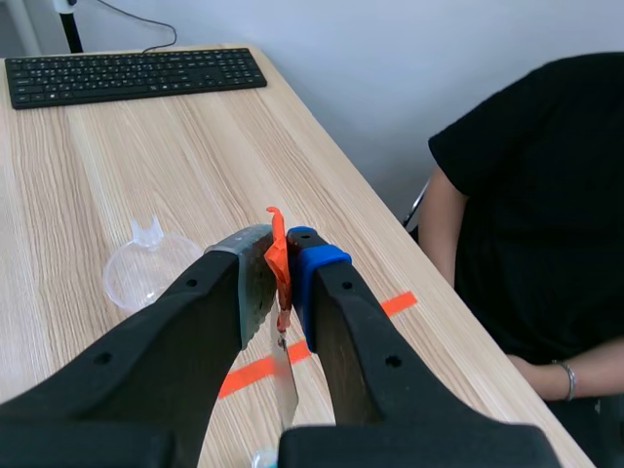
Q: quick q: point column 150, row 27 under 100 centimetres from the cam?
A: yes
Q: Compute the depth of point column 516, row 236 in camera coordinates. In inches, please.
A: about 24.8 inches
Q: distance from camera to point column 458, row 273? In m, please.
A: about 0.707 metres
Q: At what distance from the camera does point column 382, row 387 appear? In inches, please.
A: about 2.4 inches
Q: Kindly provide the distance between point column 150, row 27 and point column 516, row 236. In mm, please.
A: about 847 millimetres
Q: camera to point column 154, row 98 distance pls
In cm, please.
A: about 65.2 centimetres
